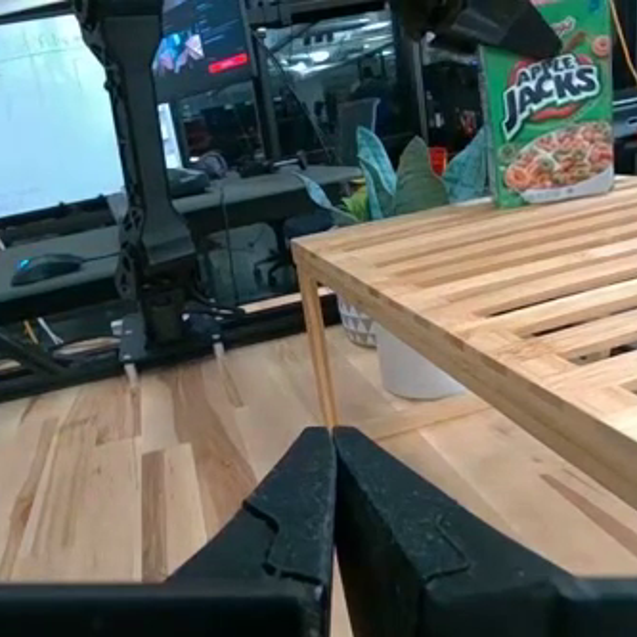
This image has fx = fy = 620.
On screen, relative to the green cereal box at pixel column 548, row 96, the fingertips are lower.
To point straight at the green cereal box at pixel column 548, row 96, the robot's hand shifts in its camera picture up.
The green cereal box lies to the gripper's right.
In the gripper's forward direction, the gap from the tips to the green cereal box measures 33 centimetres.
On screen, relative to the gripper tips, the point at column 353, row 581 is lower.
